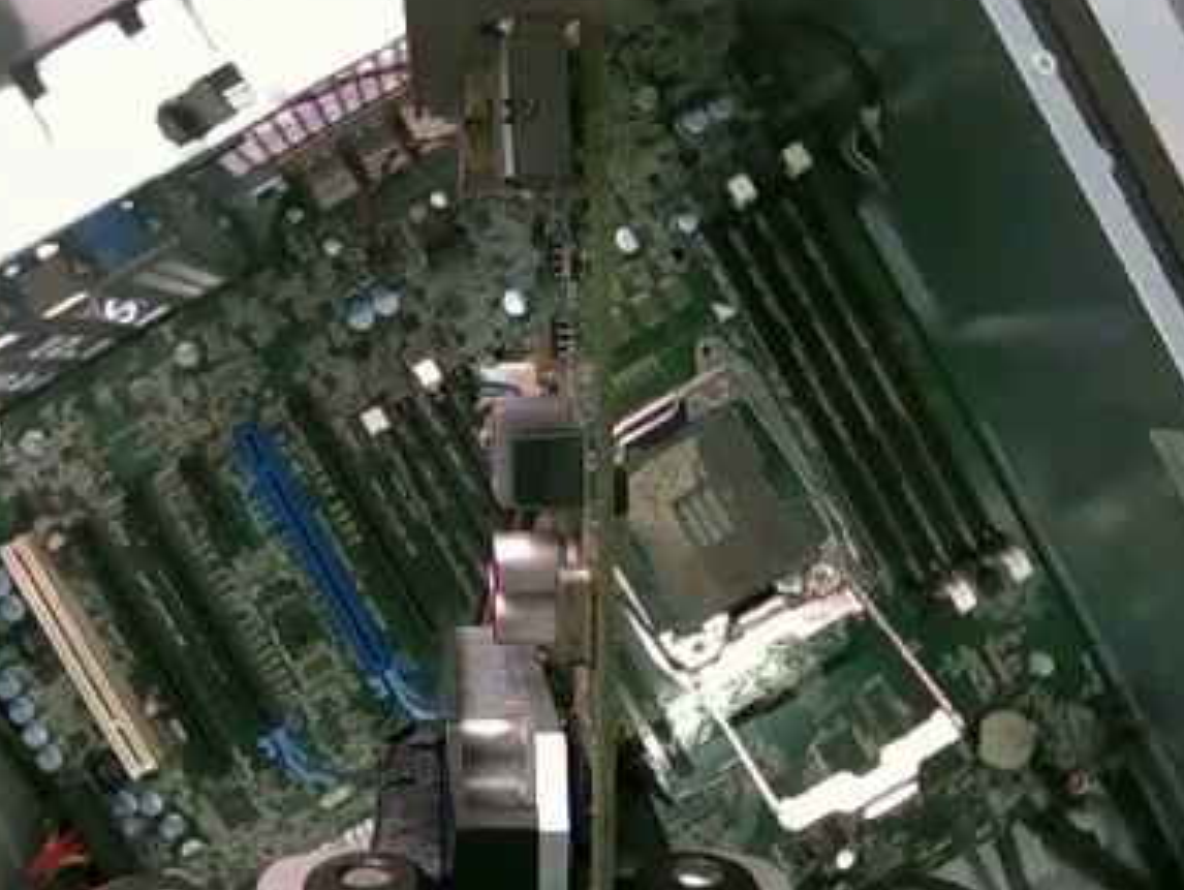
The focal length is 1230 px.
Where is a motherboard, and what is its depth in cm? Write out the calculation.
Position in the image: (212, 550)
Edges: (9, 720), (942, 374)
Size in pixels = sqrt((942 - 9)**2 + (720 - 374)**2) = 995 px
Real size ~ 32.3 cm
Depth = focal length * real size / size in pixels = 1230 * 32.3 / 995 = 39.9 cm
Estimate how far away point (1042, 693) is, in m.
0.404
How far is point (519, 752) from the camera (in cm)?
12.3
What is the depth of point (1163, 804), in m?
0.409
